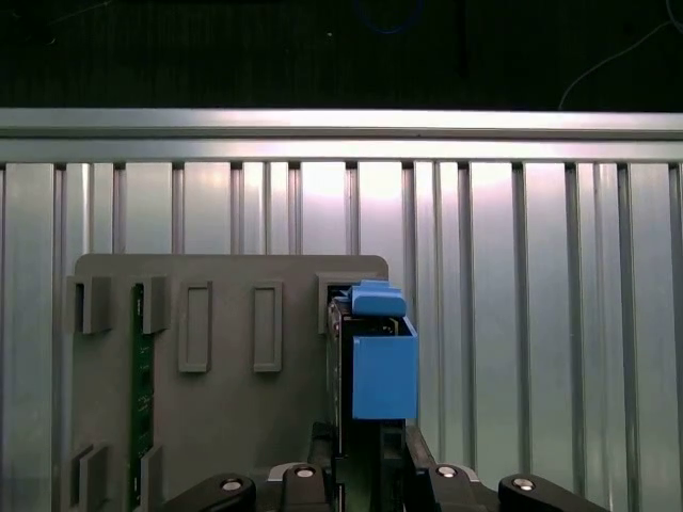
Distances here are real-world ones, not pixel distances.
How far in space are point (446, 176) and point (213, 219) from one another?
0.538ft

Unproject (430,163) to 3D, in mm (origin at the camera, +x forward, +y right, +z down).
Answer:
(297, 62, -69)

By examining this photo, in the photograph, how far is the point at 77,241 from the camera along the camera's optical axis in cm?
28.0

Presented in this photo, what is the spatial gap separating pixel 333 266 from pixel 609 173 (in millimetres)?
213

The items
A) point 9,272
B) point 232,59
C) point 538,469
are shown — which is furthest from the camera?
point 232,59

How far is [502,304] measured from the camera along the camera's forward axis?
0.30 metres

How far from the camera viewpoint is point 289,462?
277 millimetres

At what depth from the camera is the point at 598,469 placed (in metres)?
0.30

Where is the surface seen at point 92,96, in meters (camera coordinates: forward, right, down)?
(1.097, -0.656, -0.433)

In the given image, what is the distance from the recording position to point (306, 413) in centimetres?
27.8

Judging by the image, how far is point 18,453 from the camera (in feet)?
0.90

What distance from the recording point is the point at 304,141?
0.29 m

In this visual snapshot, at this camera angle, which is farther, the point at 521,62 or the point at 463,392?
the point at 521,62

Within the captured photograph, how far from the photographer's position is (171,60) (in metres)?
1.11

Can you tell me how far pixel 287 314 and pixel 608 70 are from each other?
1316mm

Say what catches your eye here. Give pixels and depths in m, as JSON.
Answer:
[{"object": "stand", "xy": [223, 405], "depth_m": 0.275}, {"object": "green circuit strip", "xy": [137, 395], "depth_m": 0.252}]

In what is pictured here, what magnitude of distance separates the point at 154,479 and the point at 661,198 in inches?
15.67

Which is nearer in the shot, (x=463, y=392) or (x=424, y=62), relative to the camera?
(x=463, y=392)
